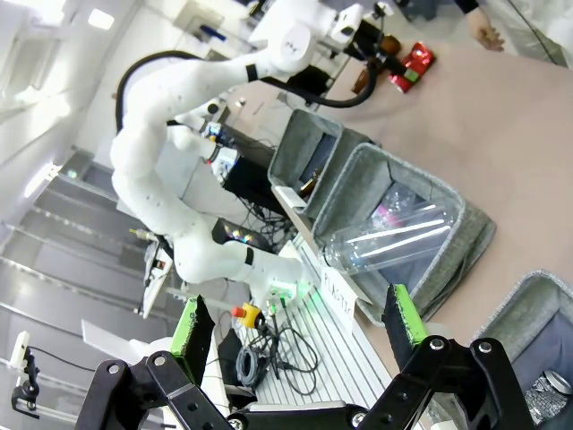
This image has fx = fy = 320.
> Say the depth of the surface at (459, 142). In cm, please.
52.3 cm
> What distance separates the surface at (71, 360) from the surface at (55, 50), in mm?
3178 mm
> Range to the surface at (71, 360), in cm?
243.1 cm
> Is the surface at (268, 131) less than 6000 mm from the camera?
Yep
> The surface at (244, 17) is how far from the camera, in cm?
448.2 cm
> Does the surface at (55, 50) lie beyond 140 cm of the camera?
Yep
